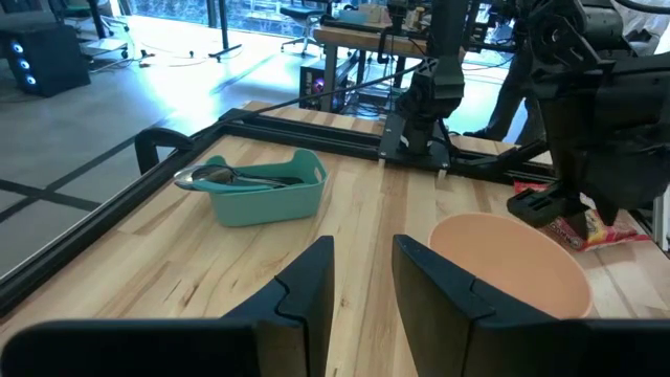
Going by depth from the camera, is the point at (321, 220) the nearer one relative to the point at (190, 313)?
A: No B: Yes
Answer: A
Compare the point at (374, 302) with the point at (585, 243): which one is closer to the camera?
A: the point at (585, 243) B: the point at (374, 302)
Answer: B
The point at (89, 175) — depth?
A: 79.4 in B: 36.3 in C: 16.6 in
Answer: A
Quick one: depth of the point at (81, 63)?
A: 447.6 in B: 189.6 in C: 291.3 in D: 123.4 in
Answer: D
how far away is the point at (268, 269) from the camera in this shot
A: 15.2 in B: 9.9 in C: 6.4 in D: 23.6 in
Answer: A
